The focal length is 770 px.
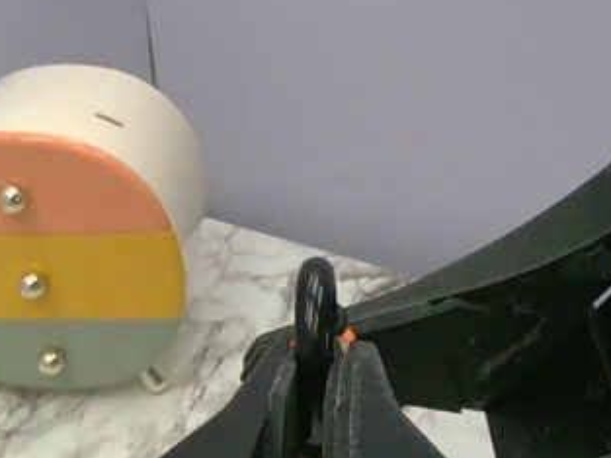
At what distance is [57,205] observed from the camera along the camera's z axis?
58.3 cm

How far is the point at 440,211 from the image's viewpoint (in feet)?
2.815

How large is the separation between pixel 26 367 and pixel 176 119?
252 mm

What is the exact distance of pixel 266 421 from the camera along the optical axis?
0.331 feet

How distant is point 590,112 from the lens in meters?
0.727

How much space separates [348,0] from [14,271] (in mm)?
427

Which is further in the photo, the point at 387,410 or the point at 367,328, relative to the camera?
the point at 367,328

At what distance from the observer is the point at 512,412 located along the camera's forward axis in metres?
0.217

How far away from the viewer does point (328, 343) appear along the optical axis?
5.23 inches

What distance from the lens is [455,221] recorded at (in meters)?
0.853

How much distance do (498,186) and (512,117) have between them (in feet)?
0.256

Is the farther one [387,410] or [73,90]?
[73,90]

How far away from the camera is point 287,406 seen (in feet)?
0.355

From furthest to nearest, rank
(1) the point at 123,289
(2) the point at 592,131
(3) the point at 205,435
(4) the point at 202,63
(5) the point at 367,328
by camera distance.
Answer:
(4) the point at 202,63
(2) the point at 592,131
(1) the point at 123,289
(5) the point at 367,328
(3) the point at 205,435

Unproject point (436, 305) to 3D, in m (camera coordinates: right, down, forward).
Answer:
(0.032, 0.019, 0.187)

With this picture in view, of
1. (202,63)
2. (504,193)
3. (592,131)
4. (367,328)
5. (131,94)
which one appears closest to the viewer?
(367,328)

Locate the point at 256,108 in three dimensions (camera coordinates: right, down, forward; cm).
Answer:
(-5.6, -14.2, 91.6)

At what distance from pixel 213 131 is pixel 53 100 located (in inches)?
14.02

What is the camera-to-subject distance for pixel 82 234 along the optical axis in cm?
59.5

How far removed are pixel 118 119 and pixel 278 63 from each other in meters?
0.295

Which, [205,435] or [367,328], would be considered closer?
[205,435]

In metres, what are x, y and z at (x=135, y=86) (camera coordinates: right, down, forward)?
(-0.148, -0.124, 0.690)

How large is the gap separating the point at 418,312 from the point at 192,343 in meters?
0.588
